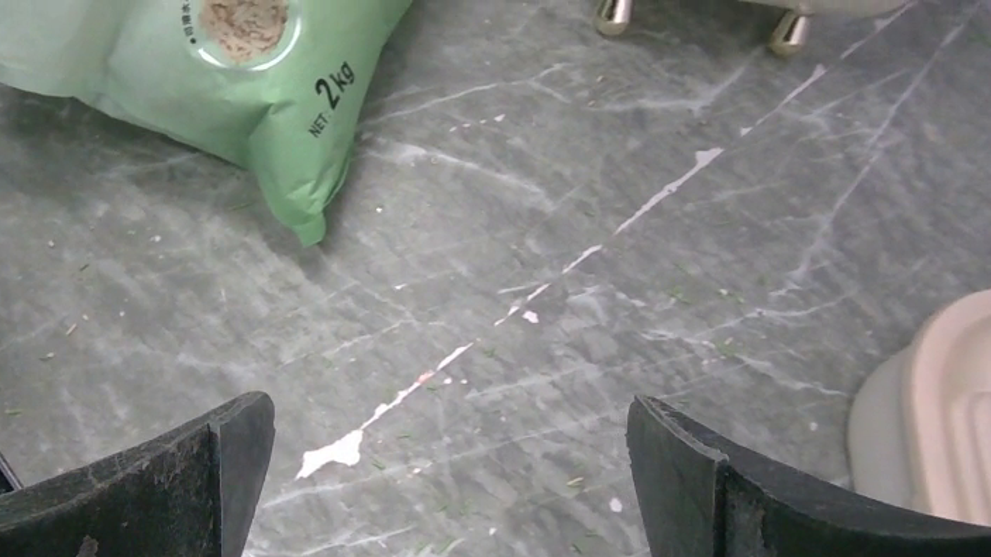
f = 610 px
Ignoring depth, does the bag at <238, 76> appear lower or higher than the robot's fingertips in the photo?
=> higher
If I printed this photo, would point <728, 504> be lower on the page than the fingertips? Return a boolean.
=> true
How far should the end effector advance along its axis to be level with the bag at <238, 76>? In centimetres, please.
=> 19 cm
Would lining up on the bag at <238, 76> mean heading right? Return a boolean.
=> false
